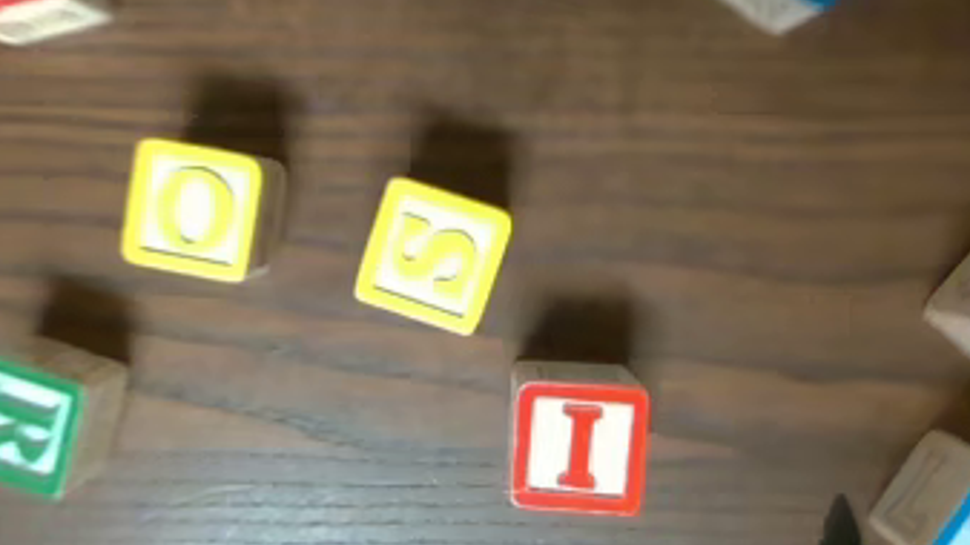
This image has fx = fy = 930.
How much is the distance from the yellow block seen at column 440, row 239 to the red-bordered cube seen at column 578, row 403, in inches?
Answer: 2.0 inches.
